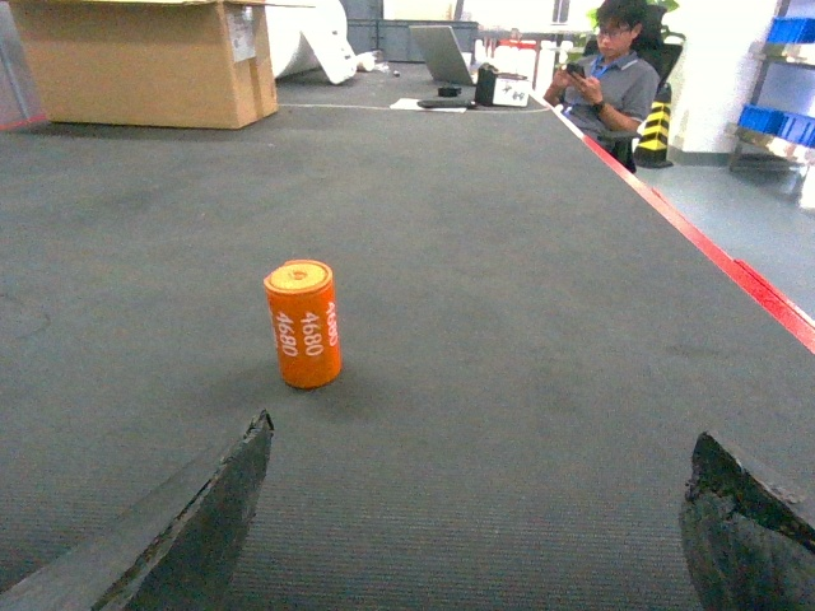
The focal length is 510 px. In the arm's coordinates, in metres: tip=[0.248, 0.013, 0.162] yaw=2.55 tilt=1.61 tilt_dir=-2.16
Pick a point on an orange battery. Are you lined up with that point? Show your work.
Orange battery: at (303, 325)
Spot straight below the gripper: below the picture
Offset right in the picture ≈ -0.088 m
Offset up in the picture ≈ 0.218 m
Picture right, in the arm's axes = (cos(yaw), sin(yaw)) = (cos(2.55), sin(2.55)) = (-0.830, 0.558)
Picture up, in the arm's axes = (-sin(yaw), cos(yaw)) = (-0.558, -0.830)
Move = offset right * picture right + offset up * picture up = -0.088 * (-0.830, 0.558) + 0.218 * (-0.558, -0.830) = (-0.049, -0.230) m
Goal = tip + move = (0.248, 0.013) + (-0.049, -0.230) = (0.199, -0.217) m
Distance to move = sqrt((-0.049)^2 + (-0.230)^2) = 0.235 m
Lined up (within 0.02 m)? 0.235 >= 0.02, so no
